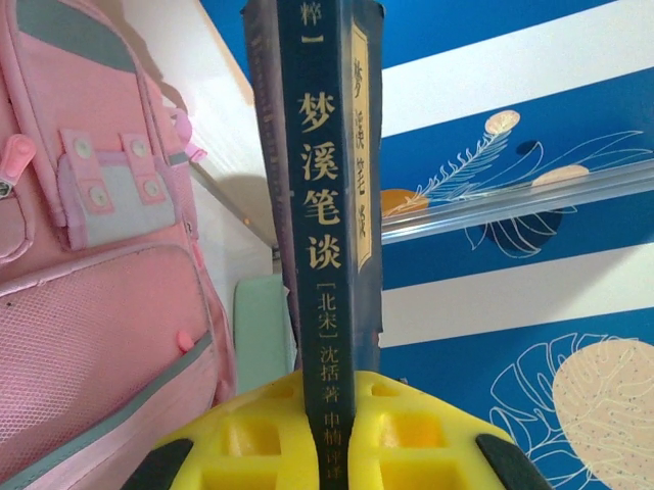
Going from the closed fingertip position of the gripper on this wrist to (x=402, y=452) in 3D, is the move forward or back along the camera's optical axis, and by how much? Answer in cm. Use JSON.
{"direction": "back", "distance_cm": 3.4}

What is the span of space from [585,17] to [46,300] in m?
0.564

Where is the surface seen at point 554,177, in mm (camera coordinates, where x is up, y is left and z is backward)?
(125, -421, -740)

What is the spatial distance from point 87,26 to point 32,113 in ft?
0.397

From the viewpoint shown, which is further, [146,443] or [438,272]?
[438,272]

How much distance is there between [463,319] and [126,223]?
2.069ft

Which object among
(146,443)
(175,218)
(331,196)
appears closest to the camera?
(331,196)

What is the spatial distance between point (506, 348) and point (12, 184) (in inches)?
28.70

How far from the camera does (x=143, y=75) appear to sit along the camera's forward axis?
1.179 ft

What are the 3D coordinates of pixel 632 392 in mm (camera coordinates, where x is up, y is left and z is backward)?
(-236, -485, -634)

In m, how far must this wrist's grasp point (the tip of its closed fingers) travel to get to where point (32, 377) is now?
0.182

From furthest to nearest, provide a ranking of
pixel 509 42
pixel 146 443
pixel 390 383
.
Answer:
1. pixel 509 42
2. pixel 146 443
3. pixel 390 383

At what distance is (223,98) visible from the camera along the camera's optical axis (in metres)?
0.485

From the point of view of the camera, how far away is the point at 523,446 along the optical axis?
64.8cm

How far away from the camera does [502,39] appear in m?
0.454

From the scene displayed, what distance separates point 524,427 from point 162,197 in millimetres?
660

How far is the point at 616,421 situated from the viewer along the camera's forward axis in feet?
2.053

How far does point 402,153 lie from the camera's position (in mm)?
632

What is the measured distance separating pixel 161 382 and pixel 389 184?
52.7cm

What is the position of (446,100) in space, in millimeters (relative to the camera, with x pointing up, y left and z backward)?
(192, -158, -533)

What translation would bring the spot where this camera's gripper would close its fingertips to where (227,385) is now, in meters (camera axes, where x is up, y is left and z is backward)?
(-0.096, 0.095, -0.279)

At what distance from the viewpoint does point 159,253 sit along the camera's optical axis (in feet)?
1.006

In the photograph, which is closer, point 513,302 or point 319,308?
point 319,308

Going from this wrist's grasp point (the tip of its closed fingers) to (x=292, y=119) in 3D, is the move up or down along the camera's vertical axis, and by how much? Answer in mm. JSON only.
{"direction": "up", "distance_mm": 53}

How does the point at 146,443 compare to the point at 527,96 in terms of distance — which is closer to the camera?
the point at 146,443

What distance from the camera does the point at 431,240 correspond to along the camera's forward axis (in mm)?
817

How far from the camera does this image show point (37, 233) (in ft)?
0.706
